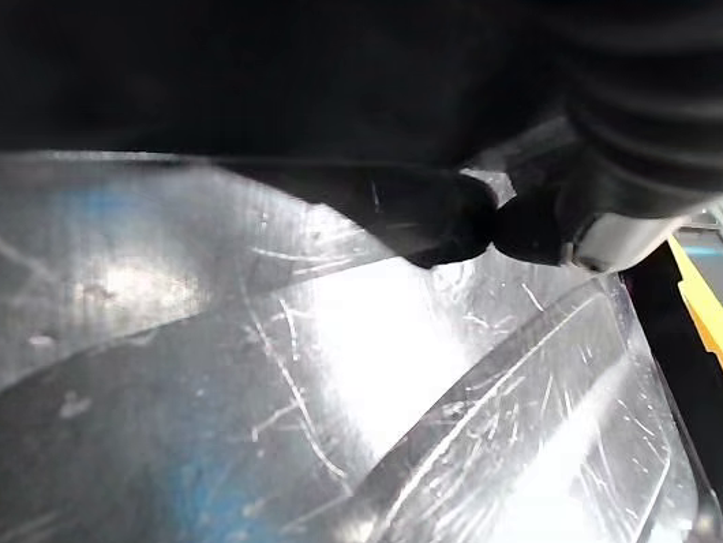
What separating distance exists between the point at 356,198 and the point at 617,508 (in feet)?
0.402

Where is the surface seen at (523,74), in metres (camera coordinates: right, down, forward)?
(0.025, -0.030, 0.064)

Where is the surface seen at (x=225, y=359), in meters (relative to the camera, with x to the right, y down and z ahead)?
(-0.020, 0.013, 0.060)

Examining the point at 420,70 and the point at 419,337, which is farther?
the point at 419,337

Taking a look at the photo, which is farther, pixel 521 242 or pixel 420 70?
pixel 521 242

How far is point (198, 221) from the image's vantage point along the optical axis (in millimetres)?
62

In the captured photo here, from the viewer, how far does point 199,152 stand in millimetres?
63

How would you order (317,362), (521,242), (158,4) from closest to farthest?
(158,4) → (317,362) → (521,242)

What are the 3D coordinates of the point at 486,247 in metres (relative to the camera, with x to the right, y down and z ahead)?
(0.033, -0.006, 0.109)

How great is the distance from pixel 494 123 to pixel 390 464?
0.066m

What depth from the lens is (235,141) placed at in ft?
0.207

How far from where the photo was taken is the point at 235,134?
62mm

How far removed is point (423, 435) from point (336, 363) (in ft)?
0.083

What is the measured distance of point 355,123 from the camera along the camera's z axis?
0.069 m

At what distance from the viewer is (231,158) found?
0.066m

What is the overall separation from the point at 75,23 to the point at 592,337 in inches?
6.48

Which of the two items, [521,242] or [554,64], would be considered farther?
[521,242]

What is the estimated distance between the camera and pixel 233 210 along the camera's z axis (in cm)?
6.6

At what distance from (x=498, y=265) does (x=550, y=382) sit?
3.9 cm

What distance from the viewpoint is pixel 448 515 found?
8.0 cm

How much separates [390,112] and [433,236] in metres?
0.034

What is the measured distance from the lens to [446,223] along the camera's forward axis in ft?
0.320

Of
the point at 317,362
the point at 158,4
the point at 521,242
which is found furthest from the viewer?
the point at 521,242
